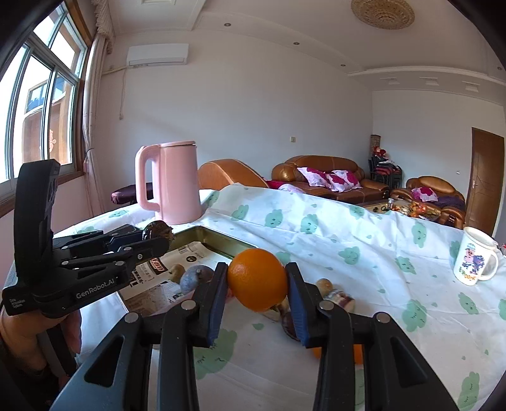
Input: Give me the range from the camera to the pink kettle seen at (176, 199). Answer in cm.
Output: About 46.7 cm from the camera.
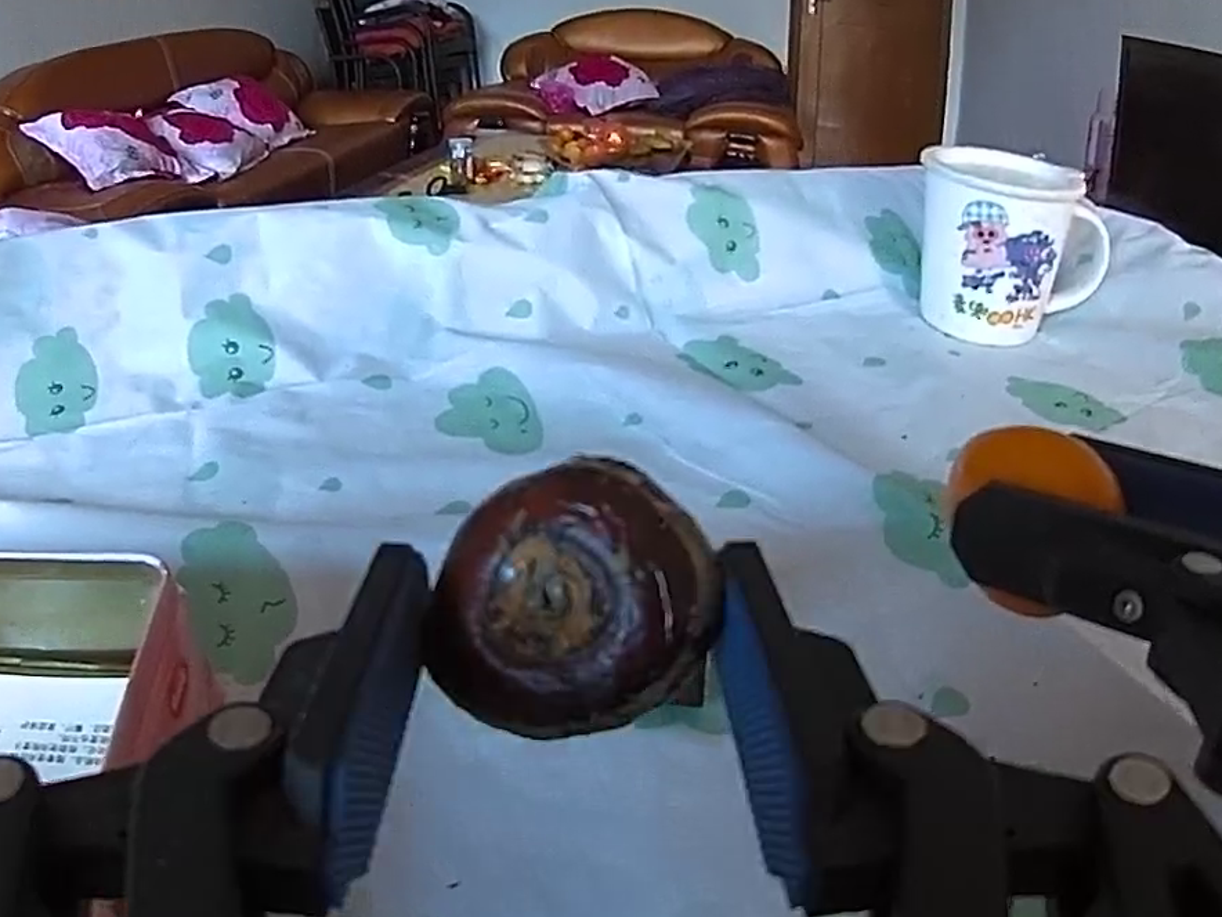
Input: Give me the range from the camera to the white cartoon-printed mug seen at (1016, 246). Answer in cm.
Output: About 40.3 cm from the camera.
